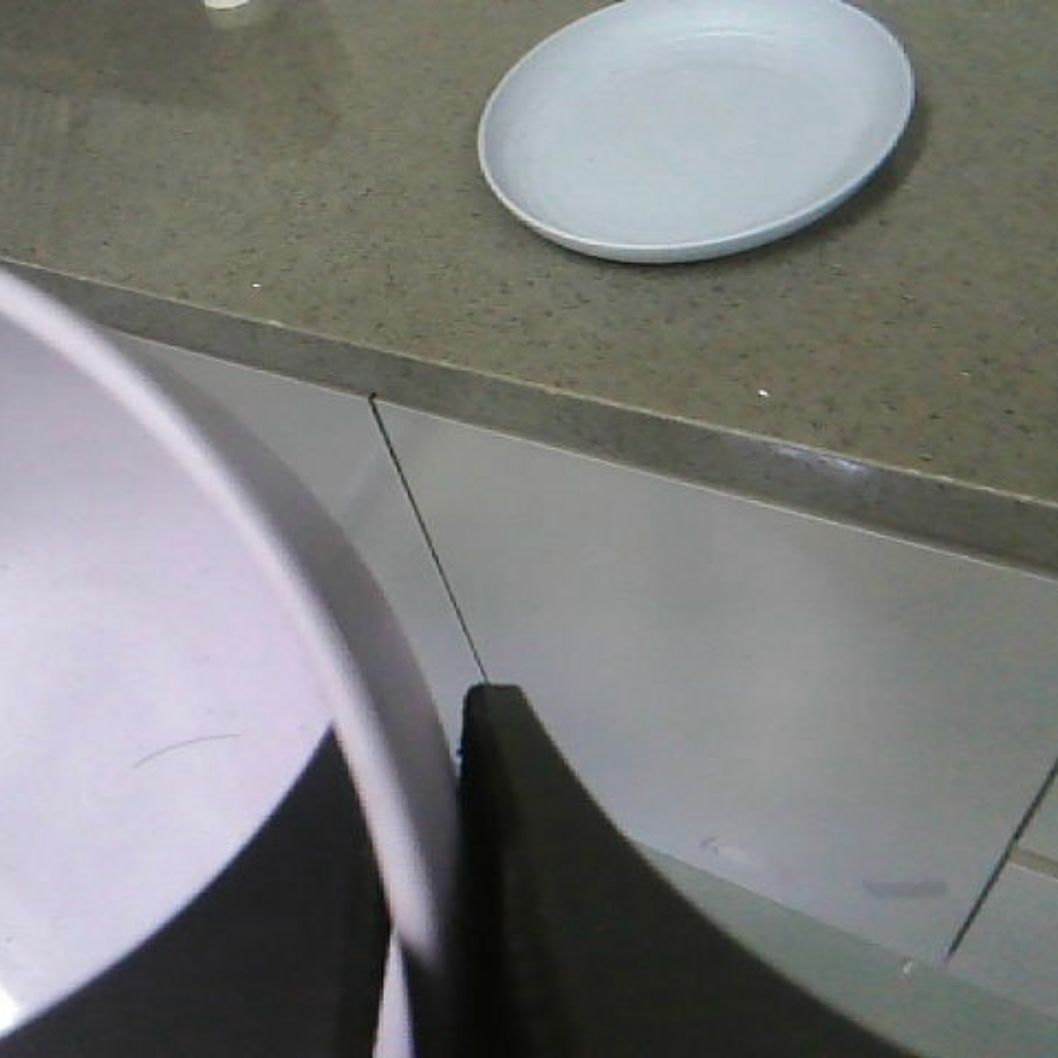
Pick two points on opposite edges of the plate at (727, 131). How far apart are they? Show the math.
Physical size: about 22.1 cm
Edge pixels: (479, 131), (902, 131)
Size in the image = 902 - 479 = 423 px
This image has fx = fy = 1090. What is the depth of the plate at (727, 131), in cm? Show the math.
Depth = focal length * physical size / size in the image = 1090 * 22.1 / 423 = 56.9 cm
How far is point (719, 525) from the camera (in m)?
0.562
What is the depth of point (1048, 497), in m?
0.434
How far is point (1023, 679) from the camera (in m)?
0.545
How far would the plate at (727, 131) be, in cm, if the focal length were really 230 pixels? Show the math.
Depth = focal length * physical size / size in the image = 230 * 22.1 / 423 = 12.0 cm
